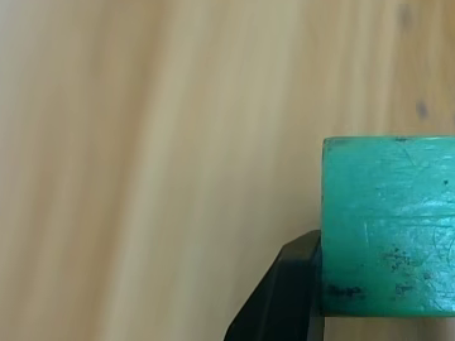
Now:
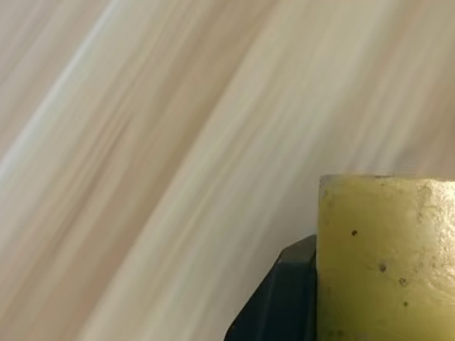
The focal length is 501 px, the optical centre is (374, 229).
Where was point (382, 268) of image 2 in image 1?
moved
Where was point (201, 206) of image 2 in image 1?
[188, 159]
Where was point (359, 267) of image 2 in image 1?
moved
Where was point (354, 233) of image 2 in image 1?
moved
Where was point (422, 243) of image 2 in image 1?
moved
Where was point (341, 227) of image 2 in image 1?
moved
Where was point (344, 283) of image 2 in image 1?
moved
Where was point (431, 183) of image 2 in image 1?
moved
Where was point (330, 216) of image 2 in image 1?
moved
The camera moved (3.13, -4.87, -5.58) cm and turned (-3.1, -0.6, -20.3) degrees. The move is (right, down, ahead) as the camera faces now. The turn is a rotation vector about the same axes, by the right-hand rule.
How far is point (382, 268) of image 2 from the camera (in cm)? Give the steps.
In image 1: it moved, so can't triangulate
Estimated depth ≈ 9.7 cm
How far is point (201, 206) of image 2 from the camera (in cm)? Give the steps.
In image 1: (188, 159)
Lens distortion: small
Without the rotation = (188, 159) rotated by (3.1, 0.6, 20.3) degrees = (232, 72)
Parallax in y = 72 - 206 = -134 px
Pixels from centre = 72 - 229 = -157 px
Depth = (focal length * move down - pixels from centre * move ahead) / parallax = (501 * (-4.87) - (-157) * (-5.58)) / (-134) = (-2439.87 - 876.06) / (-134) = -3315.93 / (-134) = 24.7 cm
